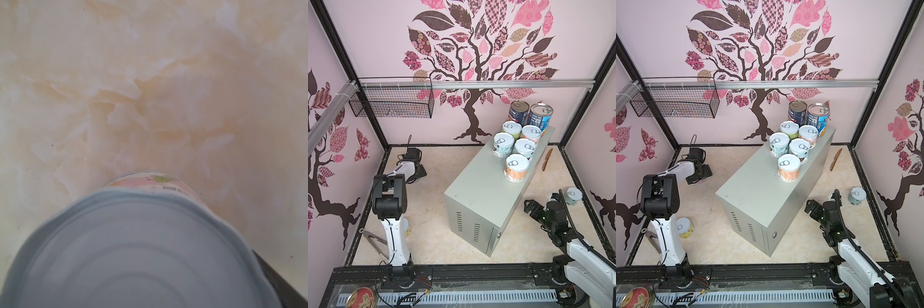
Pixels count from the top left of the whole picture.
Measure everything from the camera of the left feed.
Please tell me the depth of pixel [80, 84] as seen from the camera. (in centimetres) 11.6cm
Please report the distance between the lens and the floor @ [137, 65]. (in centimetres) 11.5cm
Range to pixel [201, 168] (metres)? 0.115m
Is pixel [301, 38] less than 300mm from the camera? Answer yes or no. Yes
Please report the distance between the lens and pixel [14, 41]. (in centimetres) 11.6cm
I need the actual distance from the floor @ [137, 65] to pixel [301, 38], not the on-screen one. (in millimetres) 91mm
